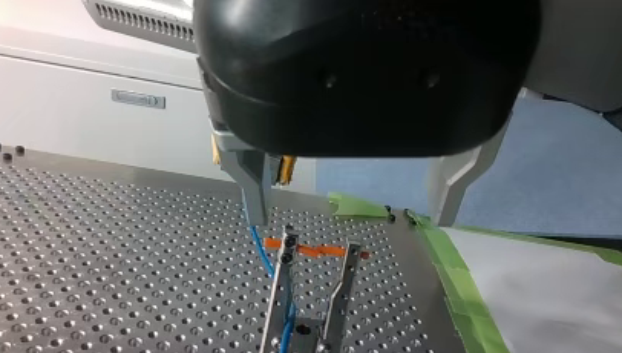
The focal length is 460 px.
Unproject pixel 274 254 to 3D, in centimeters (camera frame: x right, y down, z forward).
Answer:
(-3.8, 8.2, 48.9)

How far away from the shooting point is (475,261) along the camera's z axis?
0.56m

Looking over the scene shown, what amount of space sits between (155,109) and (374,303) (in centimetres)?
81.7

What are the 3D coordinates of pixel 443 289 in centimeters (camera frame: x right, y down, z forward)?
(13.9, 11.8, 48.4)

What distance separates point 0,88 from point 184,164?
17.02 inches

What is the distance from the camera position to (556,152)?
89.3cm

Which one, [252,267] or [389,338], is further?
[252,267]

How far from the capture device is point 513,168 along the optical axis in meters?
0.84

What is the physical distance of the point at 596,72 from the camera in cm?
102.4

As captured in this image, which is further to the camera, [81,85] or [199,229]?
[81,85]

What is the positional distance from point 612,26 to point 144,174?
0.97 m

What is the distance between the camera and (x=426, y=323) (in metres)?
0.42

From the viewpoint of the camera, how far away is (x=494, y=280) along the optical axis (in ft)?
1.73

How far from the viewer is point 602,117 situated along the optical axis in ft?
3.39

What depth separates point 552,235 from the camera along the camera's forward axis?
692 millimetres

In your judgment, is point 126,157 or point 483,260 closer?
point 483,260

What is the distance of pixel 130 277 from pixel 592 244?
2.166 feet
